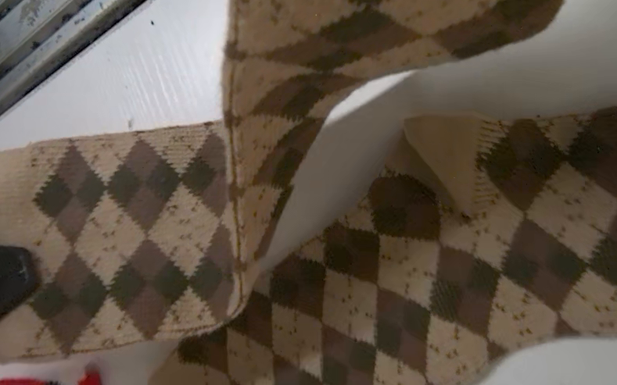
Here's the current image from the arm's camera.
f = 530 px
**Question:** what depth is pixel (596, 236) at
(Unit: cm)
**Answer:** around 19.2 cm

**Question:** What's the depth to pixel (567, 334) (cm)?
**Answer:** around 20.2 cm

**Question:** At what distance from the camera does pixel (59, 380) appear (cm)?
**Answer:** around 30.4 cm

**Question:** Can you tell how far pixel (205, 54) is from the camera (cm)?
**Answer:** around 25.2 cm

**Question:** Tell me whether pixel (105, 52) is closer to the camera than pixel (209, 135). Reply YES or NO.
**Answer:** NO

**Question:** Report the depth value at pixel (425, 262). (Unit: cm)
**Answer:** around 21.6 cm

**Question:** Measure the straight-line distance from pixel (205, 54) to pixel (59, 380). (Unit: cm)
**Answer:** around 18.8 cm

